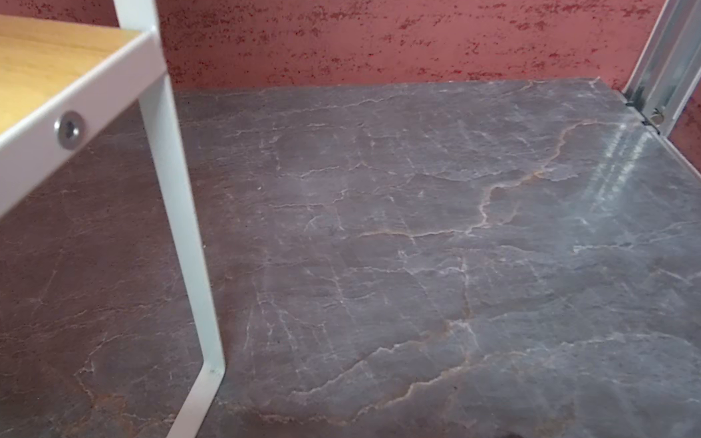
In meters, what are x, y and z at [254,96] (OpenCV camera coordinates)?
(-0.091, -0.107, 0.404)

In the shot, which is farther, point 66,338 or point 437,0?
point 437,0

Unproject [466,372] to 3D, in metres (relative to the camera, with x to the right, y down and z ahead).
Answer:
(0.053, 0.068, 0.230)

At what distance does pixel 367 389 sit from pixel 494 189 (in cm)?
16.8

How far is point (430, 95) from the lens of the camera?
413mm

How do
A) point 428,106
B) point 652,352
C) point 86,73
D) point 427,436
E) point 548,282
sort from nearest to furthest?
point 86,73, point 427,436, point 652,352, point 548,282, point 428,106

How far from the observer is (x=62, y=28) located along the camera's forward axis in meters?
0.105

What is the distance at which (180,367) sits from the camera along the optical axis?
8.49 inches

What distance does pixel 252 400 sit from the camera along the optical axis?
0.209 meters

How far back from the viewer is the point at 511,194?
32.2cm

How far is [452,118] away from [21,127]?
0.349m

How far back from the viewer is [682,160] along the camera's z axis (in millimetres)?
359

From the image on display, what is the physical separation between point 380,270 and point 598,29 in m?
0.318

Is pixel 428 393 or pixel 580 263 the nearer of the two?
pixel 428 393

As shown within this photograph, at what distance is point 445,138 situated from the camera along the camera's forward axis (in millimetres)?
367

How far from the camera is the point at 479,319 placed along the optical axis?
0.824ft

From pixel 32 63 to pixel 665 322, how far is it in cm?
29.5

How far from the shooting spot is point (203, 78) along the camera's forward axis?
1.412ft

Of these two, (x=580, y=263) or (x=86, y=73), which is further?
(x=580, y=263)

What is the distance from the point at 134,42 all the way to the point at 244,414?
0.529 feet

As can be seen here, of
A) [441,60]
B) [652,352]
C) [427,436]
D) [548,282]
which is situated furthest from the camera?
[441,60]

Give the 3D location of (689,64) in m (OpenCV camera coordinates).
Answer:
(0.277, -0.122, 0.433)

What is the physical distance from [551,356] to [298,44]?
1.034ft
